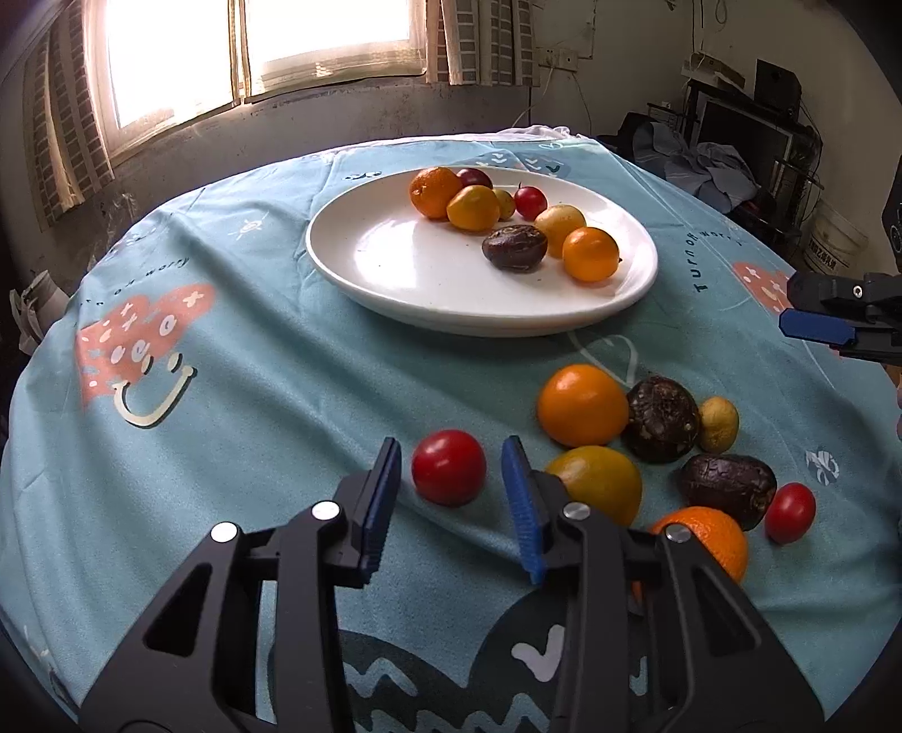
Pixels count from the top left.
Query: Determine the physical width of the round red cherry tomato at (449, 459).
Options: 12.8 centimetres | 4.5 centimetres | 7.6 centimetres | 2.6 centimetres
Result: 2.6 centimetres
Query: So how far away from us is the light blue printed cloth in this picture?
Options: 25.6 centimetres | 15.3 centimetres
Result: 15.3 centimetres
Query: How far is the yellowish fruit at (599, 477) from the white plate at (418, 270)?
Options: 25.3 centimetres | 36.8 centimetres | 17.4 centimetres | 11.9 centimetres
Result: 17.4 centimetres
